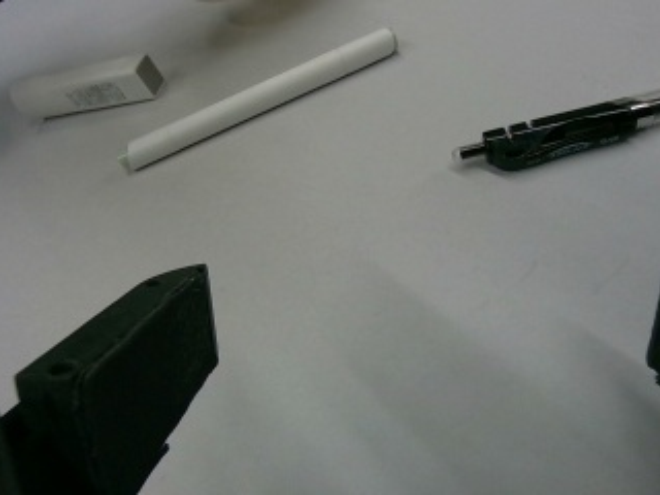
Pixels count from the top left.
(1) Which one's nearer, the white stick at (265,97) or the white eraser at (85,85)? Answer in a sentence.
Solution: Of the white stick at (265,97) and the white eraser at (85,85), the one in front from the camera's view is the white stick.
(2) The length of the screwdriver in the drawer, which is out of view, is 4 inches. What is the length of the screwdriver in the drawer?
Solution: The screwdriver in the drawer is 4 inches long.
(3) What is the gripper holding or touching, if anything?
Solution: The gripper is not holding or touching anything.
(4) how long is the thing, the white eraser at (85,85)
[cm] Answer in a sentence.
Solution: The maximum extent of the white eraser at (85,85) is roughly 9.2 cm.
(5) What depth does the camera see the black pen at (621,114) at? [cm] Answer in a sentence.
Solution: Relative to the camera, the black pen at (621,114) sits at a depth of 14.9 cm.
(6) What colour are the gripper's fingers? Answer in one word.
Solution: Black
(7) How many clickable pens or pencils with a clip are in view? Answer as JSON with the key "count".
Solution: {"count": 1}
